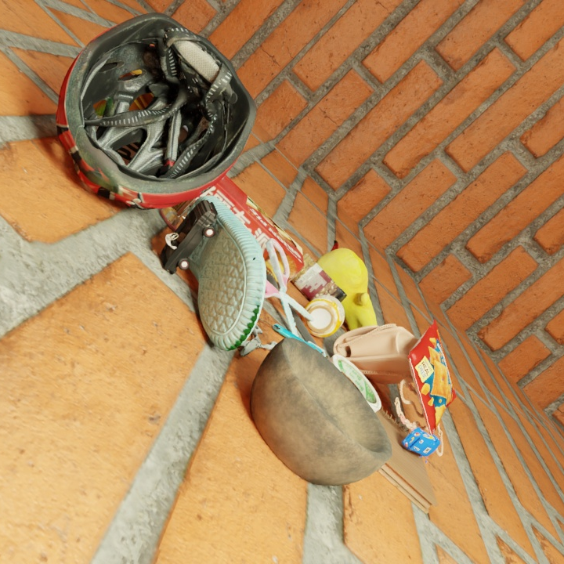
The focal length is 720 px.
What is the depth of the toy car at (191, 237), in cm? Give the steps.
Edges: (214, 205), (163, 267)
True span ≈ 9.4 cm
Apparent span = √((214 - 163)² + (267 - 205)²) = 80 px
Depth = focal length × true span / apparent span = 720 × 9.4 / 80 = 84.6 cm
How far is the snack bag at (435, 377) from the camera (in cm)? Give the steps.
Edges: (434, 321), (435, 433)
True span ≈ 16.4 cm
Apparent span = √((435 - 434)² + (433 - 321)²) = 112 px
Depth = focal length × true span / apparent span = 720 × 16.4 / 112 = 105.4 cm
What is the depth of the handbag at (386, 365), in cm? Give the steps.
Edges: (351, 330), (442, 454)
True span ≈ 23.6 cm
Apparent span = √((442 - 351)² + (454 - 330)²) = 154 px
Depth = focal length × true span / apparent span = 720 × 23.6 / 154 = 110.3 cm
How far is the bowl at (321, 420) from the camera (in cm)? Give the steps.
Edges: (263, 359), (376, 471)
True span ≈ 16.3 cm
Apparent span = √((376 - 263)² + (471 - 359)²) = 159 px
Depth = focal length × true span / apparent span = 720 × 16.3 / 159 = 73.8 cm
